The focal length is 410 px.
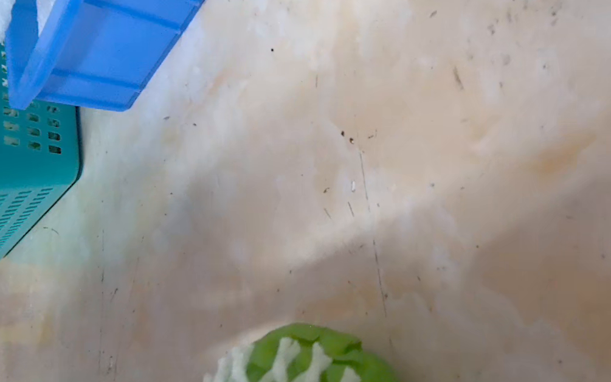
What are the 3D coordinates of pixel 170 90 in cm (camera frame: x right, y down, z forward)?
(-7.9, -5.8, 27.7)

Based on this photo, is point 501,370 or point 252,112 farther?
point 252,112

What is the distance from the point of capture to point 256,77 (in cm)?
21.1

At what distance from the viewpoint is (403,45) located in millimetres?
147

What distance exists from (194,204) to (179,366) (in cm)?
8.9

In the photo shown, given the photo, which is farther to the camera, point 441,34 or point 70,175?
point 70,175

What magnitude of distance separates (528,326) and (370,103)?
93 millimetres

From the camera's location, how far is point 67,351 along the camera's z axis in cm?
39.0

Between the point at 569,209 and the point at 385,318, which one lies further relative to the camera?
the point at 385,318

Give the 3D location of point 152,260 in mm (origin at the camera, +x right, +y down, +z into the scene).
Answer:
(-93, 41, 284)

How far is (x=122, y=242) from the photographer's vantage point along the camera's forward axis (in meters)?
0.320

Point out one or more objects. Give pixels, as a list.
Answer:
- custard apple (324,356)

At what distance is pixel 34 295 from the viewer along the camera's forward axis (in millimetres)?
465

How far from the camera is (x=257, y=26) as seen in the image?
0.699ft

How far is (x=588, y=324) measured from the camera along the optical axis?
97 mm

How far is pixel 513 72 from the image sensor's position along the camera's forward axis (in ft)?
0.379

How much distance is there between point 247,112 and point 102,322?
21.4 centimetres

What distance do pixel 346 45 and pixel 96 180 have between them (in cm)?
26.3
